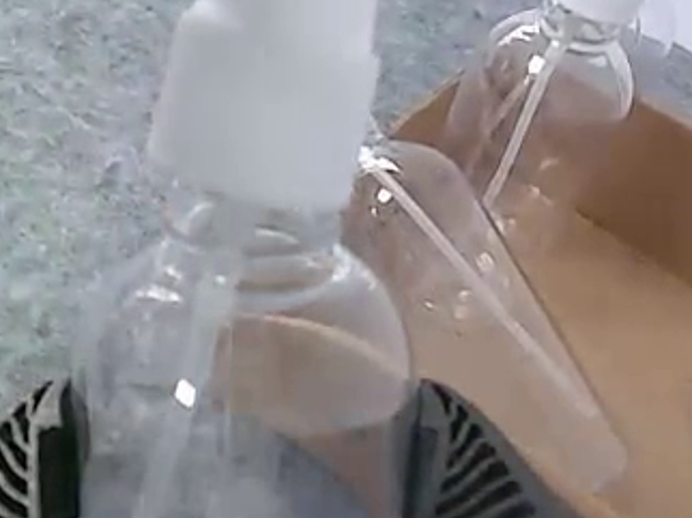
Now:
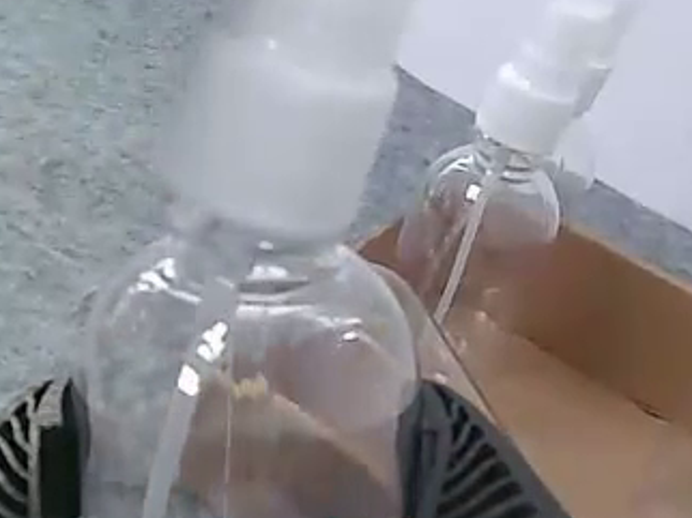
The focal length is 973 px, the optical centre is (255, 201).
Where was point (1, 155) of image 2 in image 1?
[16, 9]
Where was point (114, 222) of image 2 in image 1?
[139, 84]
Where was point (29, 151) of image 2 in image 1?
[46, 4]
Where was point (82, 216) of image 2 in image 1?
[104, 77]
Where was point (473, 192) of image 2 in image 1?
[536, 64]
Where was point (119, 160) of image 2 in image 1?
[144, 13]
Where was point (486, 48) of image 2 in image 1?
out of view
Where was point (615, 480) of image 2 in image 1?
[671, 372]
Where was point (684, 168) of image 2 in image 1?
out of view
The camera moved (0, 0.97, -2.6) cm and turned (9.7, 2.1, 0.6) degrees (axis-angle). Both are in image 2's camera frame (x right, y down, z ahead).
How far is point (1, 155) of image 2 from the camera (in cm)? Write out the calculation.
Same point in image 1: (16, 9)
Lens distortion: small
Without the rotation = (16, 9) rotated by (-9.7, -2.1, -0.6) degrees = (-19, 178)
Parallax in y = 178 - 155 = 23 px
Pixels from centre = 178 - 201 = -23 px
Depth = (focal length · move down - pixels from centre · move ahead) / parallax = (973 · 0.97 - (-23) · (-2.6)) / 23 = (943.81 - 59.8) / 23 = 884.01 / 23 = 38.4 cm
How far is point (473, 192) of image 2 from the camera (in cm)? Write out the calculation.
Same point in image 1: (536, 64)
Lens distortion: small
Without the rotation = (536, 64) rotated by (-9.7, -2.1, -0.6) degrees = (495, 227)
Parallax in y = 227 - 192 = 35 px
Pixels from centre = 227 - 201 = 26 px
Depth = (focal length · move down - pixels from centre · move ahead) / parallax = (973 · 0.97 - 26 · (-2.6)) / 35 = (943.81 - (-67.6)) / 35 = 1011.41 / 35 = 28.9 cm
